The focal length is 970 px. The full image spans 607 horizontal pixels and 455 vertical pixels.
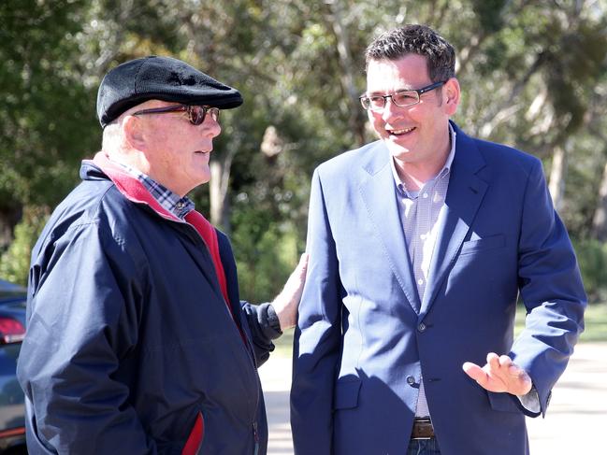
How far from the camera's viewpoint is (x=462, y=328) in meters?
3.18

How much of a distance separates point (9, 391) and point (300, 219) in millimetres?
19883

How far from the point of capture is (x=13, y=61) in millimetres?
15188

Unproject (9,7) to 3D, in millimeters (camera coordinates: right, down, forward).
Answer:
(-4459, -3337, 14758)

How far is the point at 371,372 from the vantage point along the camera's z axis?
10.7 feet

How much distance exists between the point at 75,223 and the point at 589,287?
73.8 feet

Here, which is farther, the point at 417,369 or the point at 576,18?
the point at 576,18

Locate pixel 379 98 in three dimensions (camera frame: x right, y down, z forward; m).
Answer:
(0.26, -0.44, 3.32)

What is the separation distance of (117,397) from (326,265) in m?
1.05

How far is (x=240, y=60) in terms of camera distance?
915 inches

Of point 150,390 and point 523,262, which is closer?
point 150,390

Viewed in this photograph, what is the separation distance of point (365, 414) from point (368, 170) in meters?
0.87

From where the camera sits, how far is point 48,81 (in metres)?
15.8

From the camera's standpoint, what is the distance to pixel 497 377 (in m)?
2.96

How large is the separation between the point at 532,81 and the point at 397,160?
31.0m

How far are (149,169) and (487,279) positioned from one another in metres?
1.15

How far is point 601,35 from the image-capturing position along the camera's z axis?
941 inches

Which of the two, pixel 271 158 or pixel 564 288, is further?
pixel 271 158

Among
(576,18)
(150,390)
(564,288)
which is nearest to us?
(150,390)

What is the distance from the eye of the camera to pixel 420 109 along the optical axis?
3.30m

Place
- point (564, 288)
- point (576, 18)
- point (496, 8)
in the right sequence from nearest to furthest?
point (564, 288), point (496, 8), point (576, 18)

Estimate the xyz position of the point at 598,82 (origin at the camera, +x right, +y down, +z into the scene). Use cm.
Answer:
(792, -390, 2612)

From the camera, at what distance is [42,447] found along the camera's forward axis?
8.75 feet
